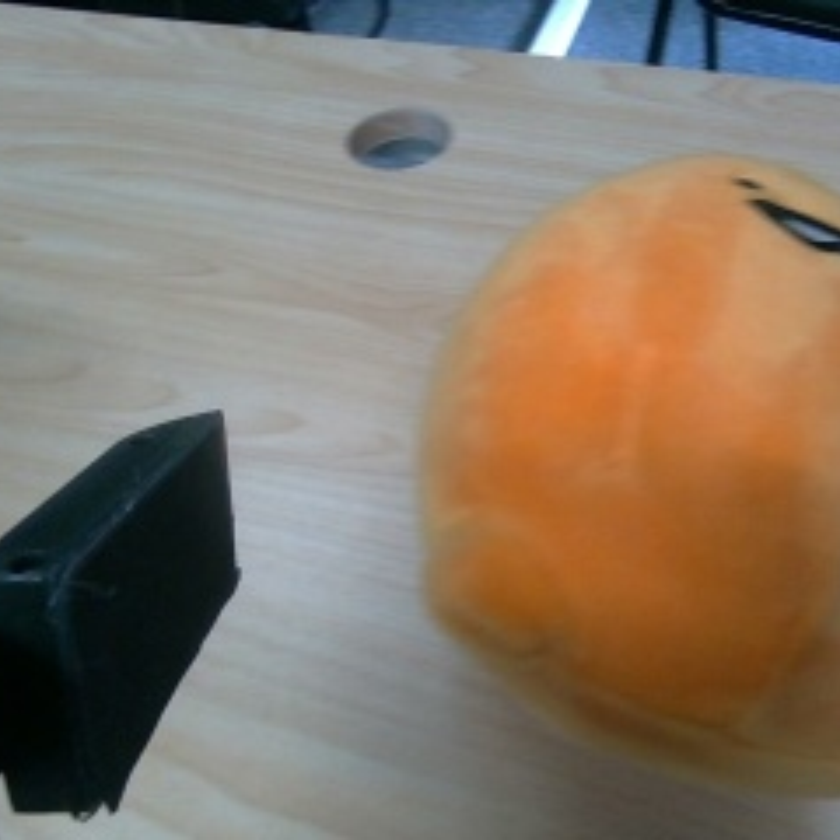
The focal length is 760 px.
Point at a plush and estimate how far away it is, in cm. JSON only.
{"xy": [677, 474], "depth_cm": 12.7}
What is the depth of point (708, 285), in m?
0.144
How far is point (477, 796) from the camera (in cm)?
19.0
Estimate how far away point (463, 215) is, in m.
0.322
